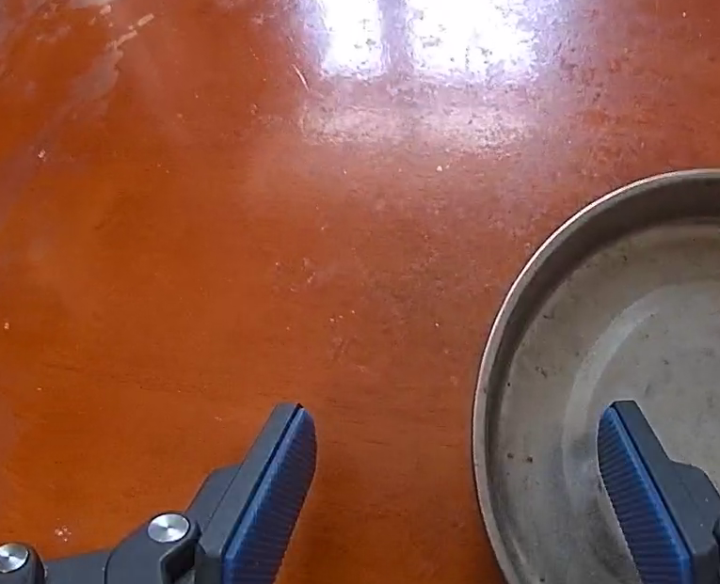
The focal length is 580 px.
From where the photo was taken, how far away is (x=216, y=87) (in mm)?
207

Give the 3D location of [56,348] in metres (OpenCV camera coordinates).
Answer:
(-0.098, 0.019, 0.168)

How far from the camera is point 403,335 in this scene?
0.150 meters

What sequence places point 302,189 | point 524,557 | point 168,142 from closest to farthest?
point 524,557 < point 302,189 < point 168,142

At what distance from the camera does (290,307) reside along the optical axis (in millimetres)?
159

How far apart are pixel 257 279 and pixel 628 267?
10.3cm

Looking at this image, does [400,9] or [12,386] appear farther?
[400,9]

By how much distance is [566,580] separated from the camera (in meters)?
0.114

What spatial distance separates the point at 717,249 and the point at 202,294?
0.484ft

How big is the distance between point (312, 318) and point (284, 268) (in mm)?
18

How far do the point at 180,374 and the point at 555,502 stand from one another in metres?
0.104

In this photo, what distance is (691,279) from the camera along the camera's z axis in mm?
138

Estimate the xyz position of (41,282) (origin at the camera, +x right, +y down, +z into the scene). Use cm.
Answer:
(-11.2, -0.2, 18.1)

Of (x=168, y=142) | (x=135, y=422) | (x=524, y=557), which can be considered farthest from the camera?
(x=168, y=142)

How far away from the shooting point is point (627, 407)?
0.106 m

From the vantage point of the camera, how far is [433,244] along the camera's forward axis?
0.526 feet

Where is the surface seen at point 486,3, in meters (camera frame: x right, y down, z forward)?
(0.047, -0.115, 0.206)

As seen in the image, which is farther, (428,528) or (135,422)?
(135,422)

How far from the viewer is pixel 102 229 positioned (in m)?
0.185

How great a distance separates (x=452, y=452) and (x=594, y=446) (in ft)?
0.113

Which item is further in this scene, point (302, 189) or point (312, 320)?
point (302, 189)

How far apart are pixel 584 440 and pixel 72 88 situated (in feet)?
0.804

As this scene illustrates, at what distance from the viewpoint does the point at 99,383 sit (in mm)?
159
